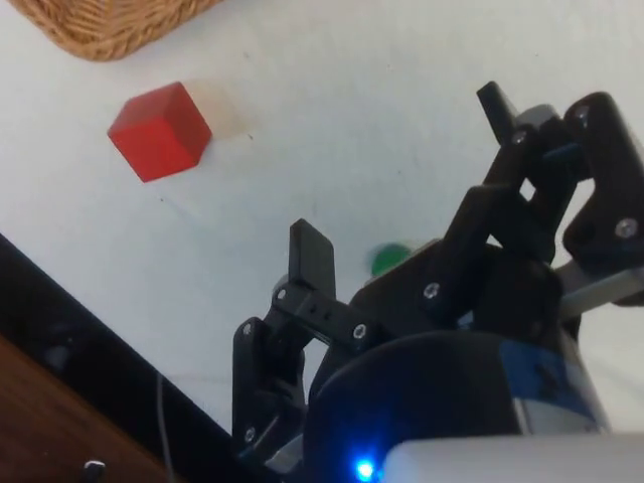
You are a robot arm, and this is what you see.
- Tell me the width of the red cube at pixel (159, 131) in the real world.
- ~0.066 metres
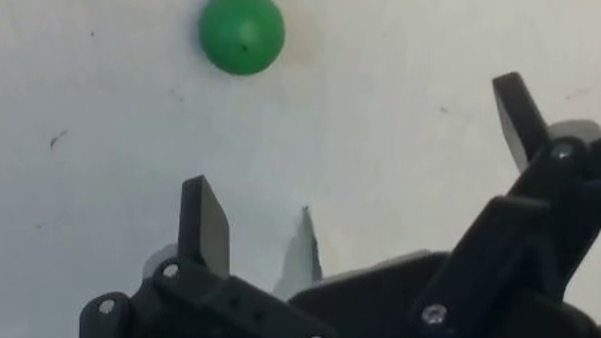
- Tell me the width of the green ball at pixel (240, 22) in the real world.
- ~0.042 metres
